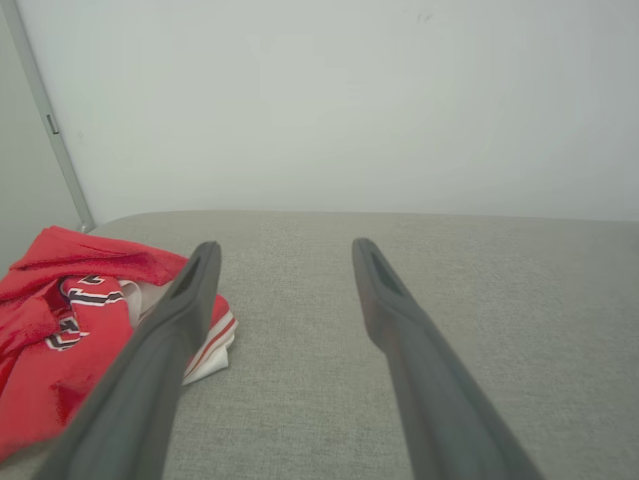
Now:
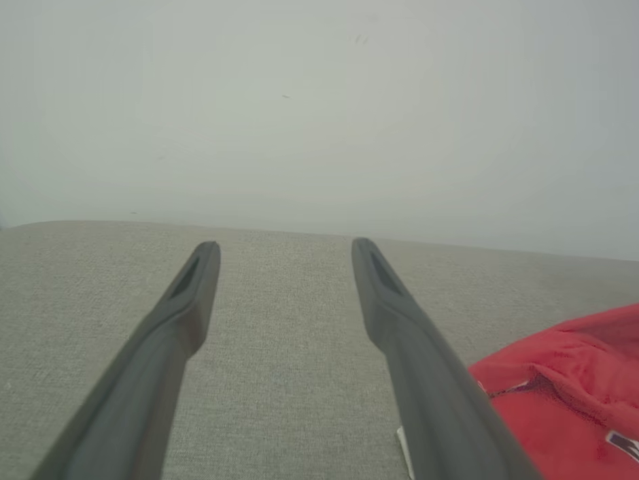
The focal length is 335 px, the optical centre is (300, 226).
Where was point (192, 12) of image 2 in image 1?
[258, 11]
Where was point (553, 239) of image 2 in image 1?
[638, 209]
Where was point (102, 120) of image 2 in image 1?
[181, 121]
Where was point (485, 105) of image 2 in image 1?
[556, 70]
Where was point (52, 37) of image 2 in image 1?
[136, 48]
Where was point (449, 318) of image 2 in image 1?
[535, 280]
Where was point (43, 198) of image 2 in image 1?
[133, 195]
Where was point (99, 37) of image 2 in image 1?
[176, 44]
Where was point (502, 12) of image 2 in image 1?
out of view
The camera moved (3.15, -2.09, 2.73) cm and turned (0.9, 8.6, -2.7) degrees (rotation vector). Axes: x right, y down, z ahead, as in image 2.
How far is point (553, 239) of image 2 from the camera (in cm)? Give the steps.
Match in image 1: (638, 209)
Lens distortion: too large to triangulate
Depth ≈ 66.0 cm
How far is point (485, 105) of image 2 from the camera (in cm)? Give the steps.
Match in image 1: (556, 70)
Lens distortion: too large to triangulate
Depth ≈ 54.4 cm
